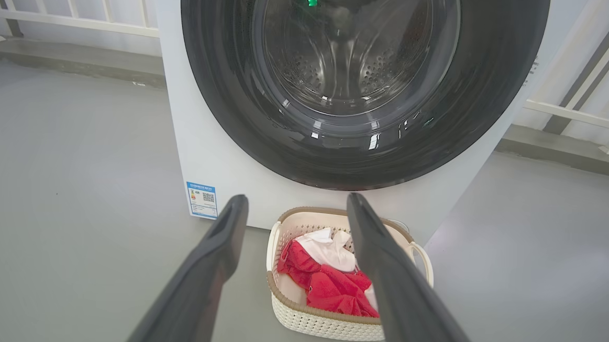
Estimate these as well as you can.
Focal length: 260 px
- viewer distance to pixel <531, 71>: 36.3 cm
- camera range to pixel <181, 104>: 45.3 cm
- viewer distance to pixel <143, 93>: 119.2 cm
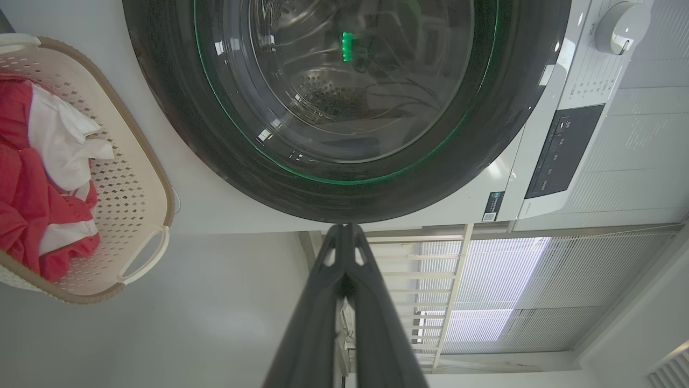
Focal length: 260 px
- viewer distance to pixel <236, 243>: 94.4 cm
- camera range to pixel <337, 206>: 39.9 cm
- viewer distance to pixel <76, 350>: 39.0 cm
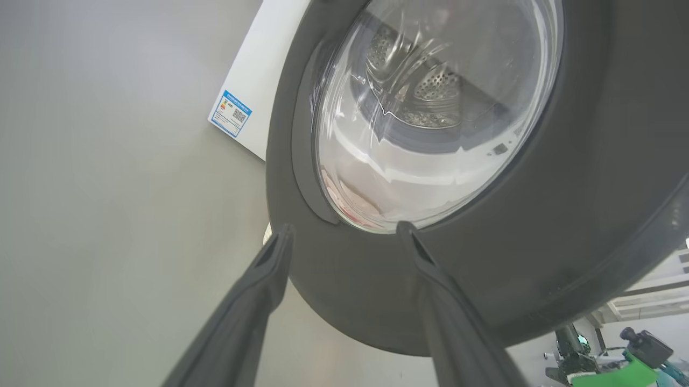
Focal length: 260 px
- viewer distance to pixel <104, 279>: 43.4 cm
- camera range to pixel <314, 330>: 62.3 cm
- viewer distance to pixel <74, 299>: 39.7 cm
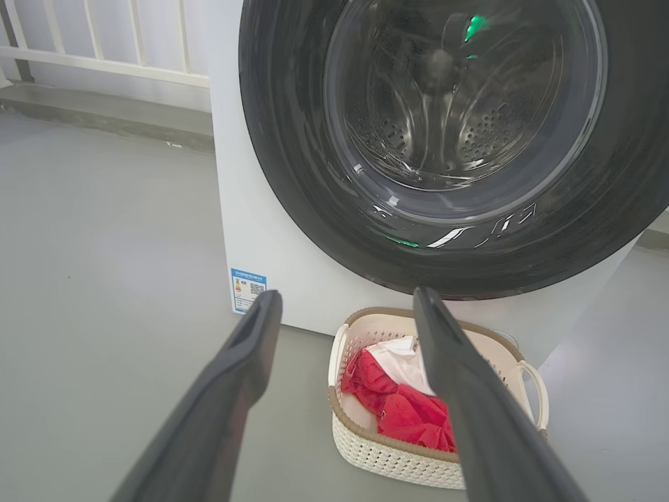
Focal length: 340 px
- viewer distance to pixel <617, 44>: 29.1 cm
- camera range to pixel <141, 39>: 117.9 cm
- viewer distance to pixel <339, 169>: 44.8 cm
